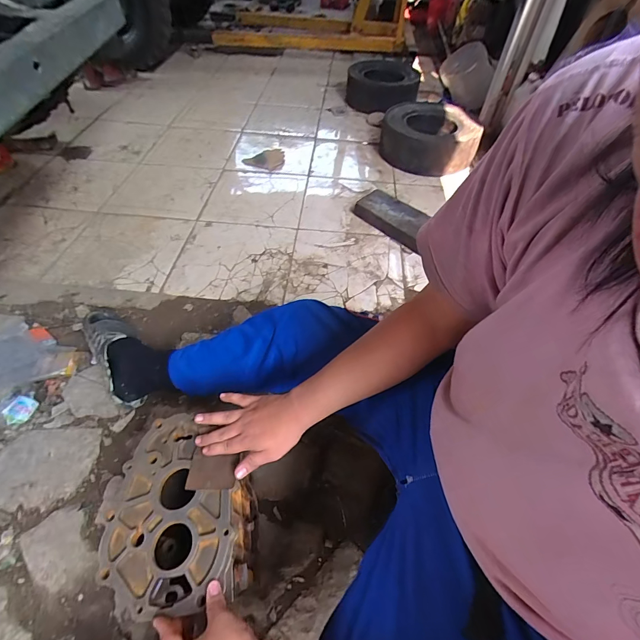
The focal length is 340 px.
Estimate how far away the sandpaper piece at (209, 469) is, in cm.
54.8
